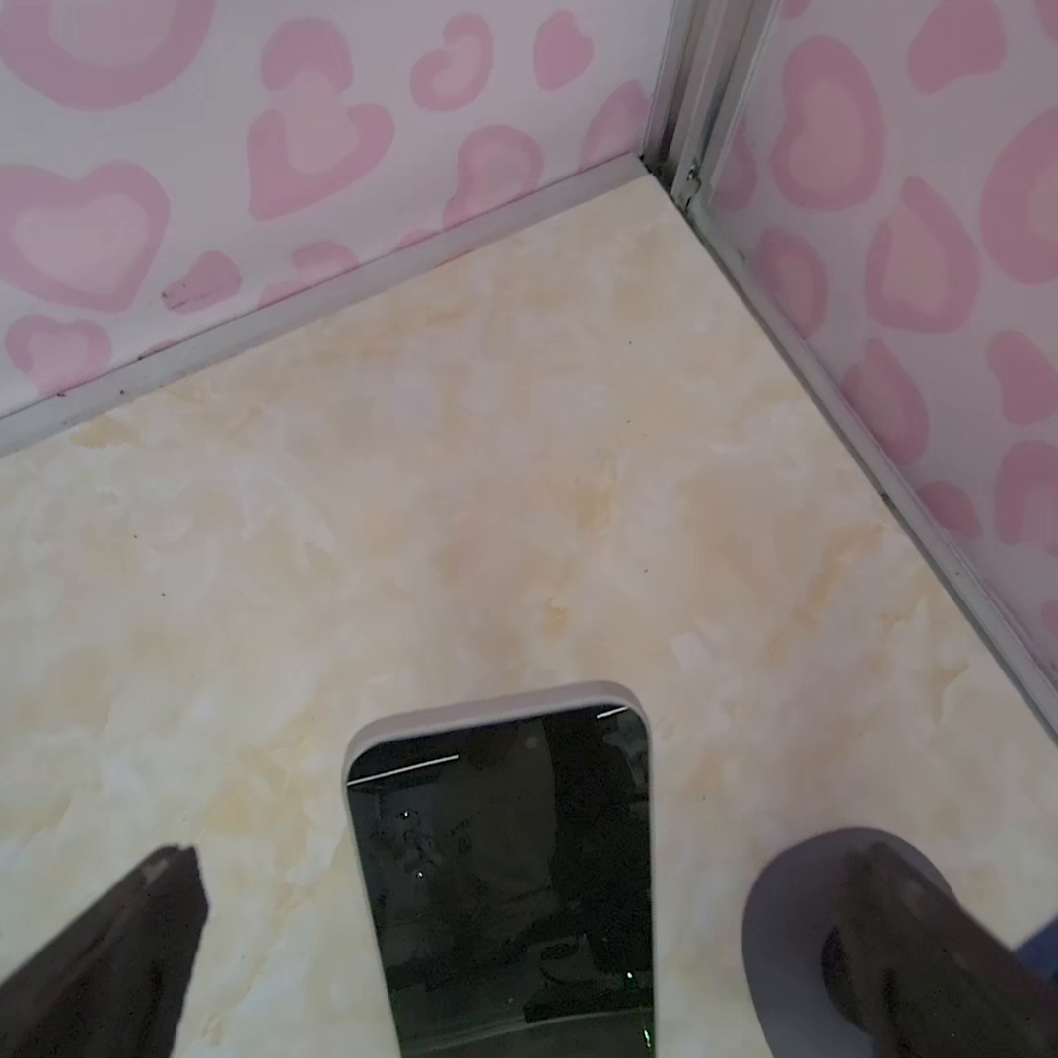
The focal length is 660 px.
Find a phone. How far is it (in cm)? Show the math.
Position in the image: (497, 809)
Edge pixels: (368, 898), (650, 890)
Size in pixels = sqrt((650 - 368)^2 + (898 - 890)^2) = 282 px
Real size ≈ 6.9 cm
Depth = focal length * real size / size in pixels = 660 * 6.9 / 282 = 16.1 cm
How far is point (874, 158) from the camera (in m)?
0.29
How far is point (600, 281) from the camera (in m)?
0.33
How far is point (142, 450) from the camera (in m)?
0.29
